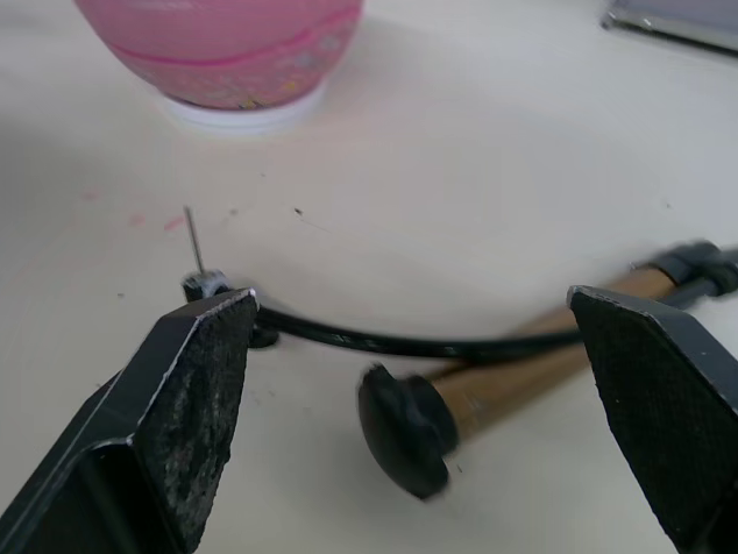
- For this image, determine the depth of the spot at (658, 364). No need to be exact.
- Somewhere near 7 cm.
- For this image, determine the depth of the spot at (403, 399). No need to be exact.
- Somewhere near 14 cm.
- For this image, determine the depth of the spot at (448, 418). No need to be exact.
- Somewhere near 14 cm.
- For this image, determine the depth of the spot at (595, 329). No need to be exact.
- Somewhere near 9 cm.
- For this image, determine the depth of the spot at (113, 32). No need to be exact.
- Somewhere near 23 cm.
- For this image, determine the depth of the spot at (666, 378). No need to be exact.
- Somewhere near 7 cm.
